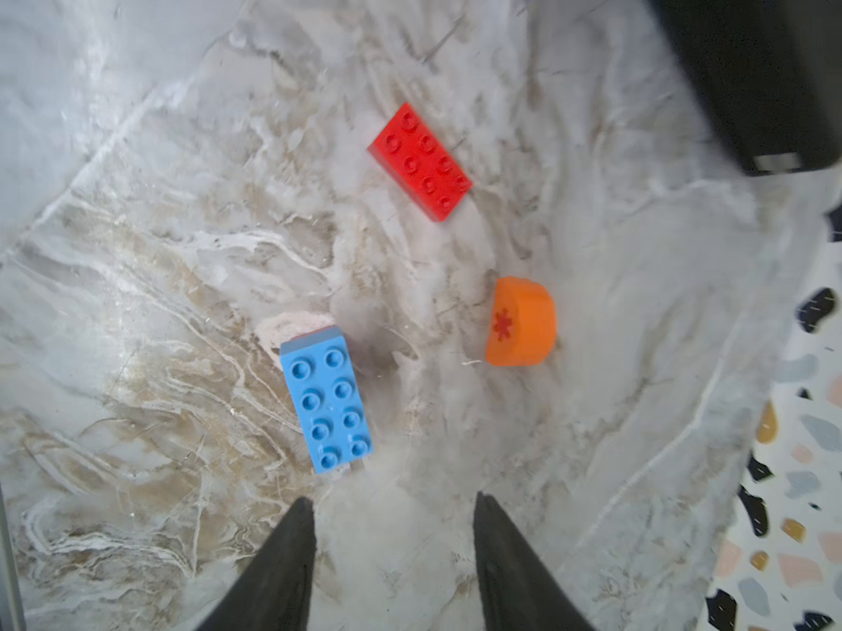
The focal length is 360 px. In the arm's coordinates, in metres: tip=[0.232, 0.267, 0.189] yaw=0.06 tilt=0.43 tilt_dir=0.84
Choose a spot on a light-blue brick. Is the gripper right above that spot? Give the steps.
Light-blue brick: at (315, 356)
Spot straight below the gripper: (345, 393)
Error right in the image: about -0.014 m
Error up in the image: about 0.018 m
Image right, in the arm's axes = (cos(yaw), sin(yaw)) = (cos(0.06), sin(0.06)) = (0.998, 0.060)
Image up, in the arm's axes = (-sin(yaw), cos(yaw)) = (-0.060, 0.998)
Move = error right * image right + error up * image up = -0.014 * (0.998, 0.060) + 0.018 * (-0.060, 0.998) = (-0.015, 0.017) m
New position = tip + move = (0.232, 0.267) + (-0.015, 0.017) = (0.217, 0.284) m
Length of the move = sqrt((-0.015)^2 + 0.017^2) = 0.023 m
Lined up (within 0.02 m)? 0.023 >= 0.02, so no
